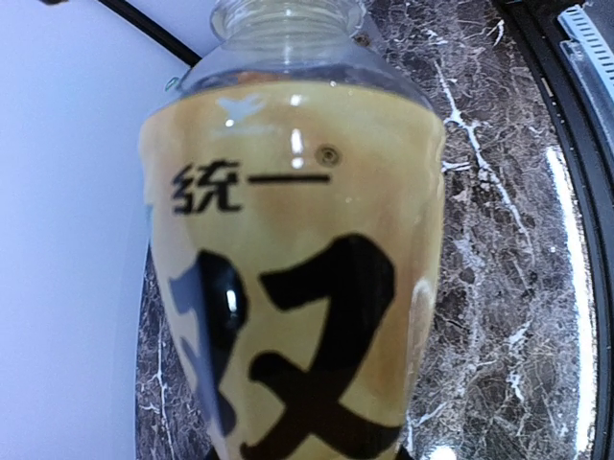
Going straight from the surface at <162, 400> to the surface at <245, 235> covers 57.5 centimetres.
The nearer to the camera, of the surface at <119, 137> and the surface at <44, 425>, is the surface at <44, 425>.
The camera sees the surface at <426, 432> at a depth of 26.7 centimetres.
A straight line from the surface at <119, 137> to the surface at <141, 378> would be 50.4 centimetres long.
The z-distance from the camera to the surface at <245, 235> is 4.7 centimetres.
